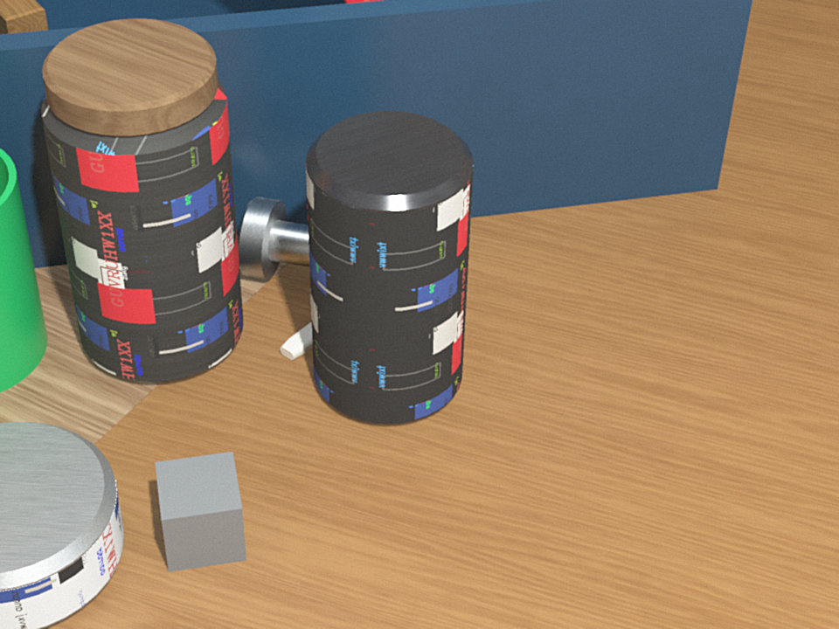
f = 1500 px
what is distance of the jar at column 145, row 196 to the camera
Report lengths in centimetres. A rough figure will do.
59
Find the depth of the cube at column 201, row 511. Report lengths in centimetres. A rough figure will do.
57
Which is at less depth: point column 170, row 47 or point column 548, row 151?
point column 170, row 47
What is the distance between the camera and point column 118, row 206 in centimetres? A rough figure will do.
59
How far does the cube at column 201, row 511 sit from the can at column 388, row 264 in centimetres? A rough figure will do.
12
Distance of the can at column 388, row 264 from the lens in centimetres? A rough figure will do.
58
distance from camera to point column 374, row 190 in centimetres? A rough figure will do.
57
